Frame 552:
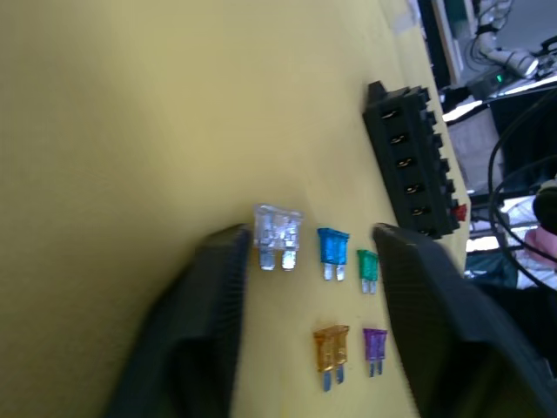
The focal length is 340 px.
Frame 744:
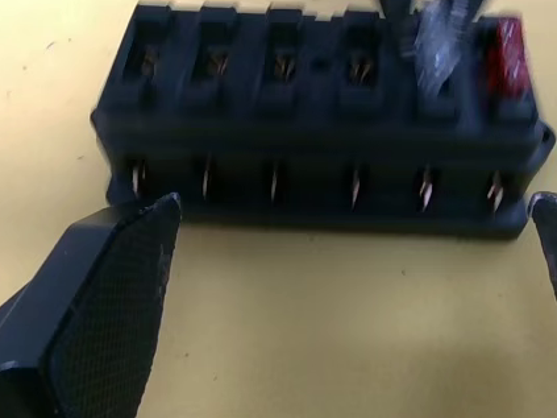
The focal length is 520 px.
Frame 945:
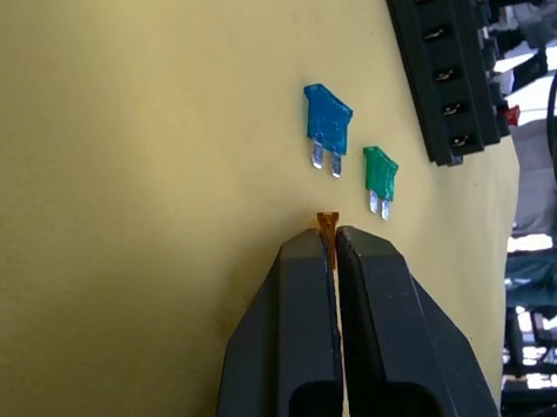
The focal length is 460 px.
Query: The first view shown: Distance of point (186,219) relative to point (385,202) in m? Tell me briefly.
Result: Just about 0.149 m.
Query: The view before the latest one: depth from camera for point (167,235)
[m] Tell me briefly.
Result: It's about 0.098 m away.
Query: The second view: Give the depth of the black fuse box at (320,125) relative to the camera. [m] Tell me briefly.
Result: Maybe 0.102 m.
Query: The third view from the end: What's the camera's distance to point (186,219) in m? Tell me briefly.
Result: 0.079 m or so.
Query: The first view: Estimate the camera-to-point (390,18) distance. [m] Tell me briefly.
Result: I'd say 0.304 m.
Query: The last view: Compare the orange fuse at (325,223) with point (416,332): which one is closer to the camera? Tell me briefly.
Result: Point (416,332).
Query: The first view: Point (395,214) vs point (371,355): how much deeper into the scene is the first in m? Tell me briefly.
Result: 0.076 m.
